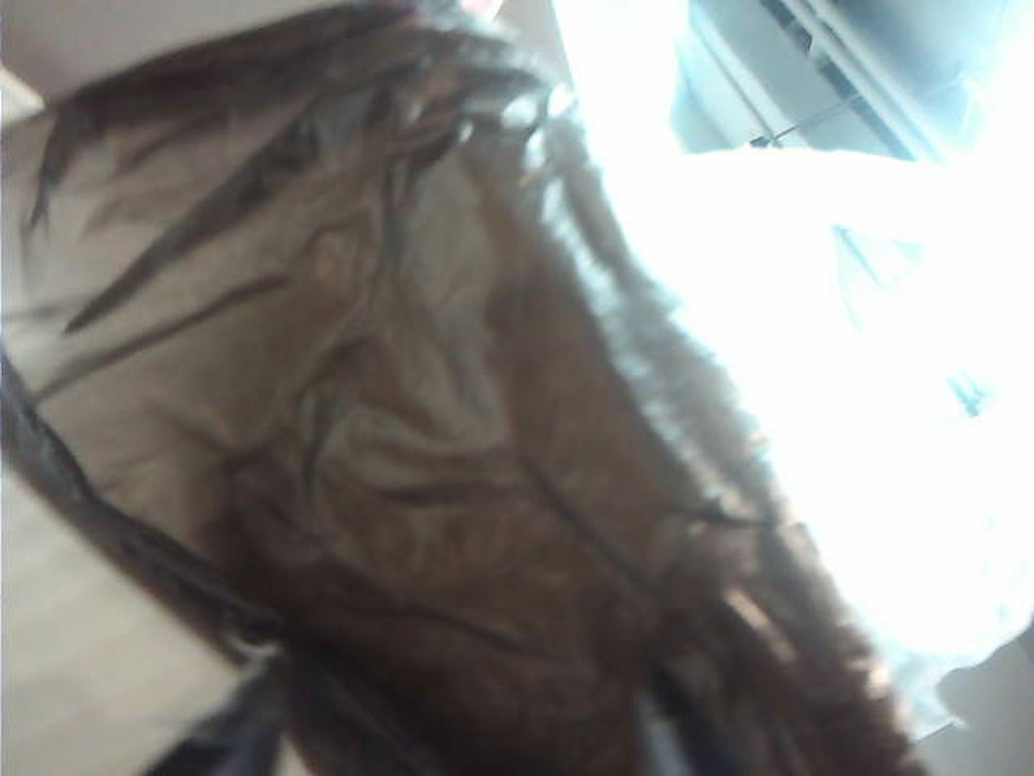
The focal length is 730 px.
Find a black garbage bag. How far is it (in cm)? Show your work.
Pixel: (349, 372)
Endpoints: (156, 591), (692, 342)
Size in pixels = √((692 - 156)² + (591 - 342)²) = 591 px
Actual size ≈ 8.6 cm
Depth = focal length · actual size / size in pixels = 730 · 8.6 / 591 = 10.6 cm
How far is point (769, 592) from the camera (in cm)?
9.6
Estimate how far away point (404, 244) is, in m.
0.112
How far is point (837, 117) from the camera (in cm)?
493.7
